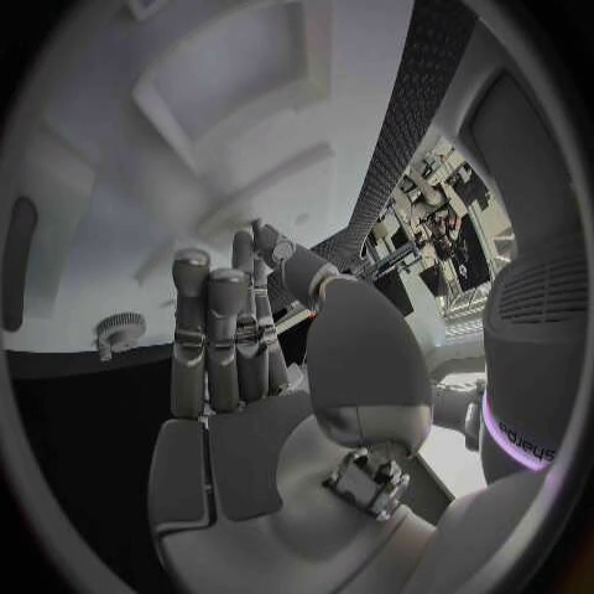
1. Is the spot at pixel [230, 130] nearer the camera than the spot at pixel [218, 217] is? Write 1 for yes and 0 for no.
1
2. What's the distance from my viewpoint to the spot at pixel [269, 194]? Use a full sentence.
As far as I can tell, the spot at pixel [269, 194] is 11.5 cm from the camera.
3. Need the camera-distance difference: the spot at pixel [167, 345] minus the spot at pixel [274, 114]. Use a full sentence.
The range offset of the spot at pixel [167, 345] beyond the spot at pixel [274, 114] is 24.1 cm.
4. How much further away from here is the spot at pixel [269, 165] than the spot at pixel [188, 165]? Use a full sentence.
Relative to the spot at pixel [188, 165], the spot at pixel [269, 165] is further back by 2.7 cm.
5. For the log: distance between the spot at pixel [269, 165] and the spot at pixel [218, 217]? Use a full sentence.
distance from the spot at pixel [269, 165] to the spot at pixel [218, 217] is roughly 4.7 cm
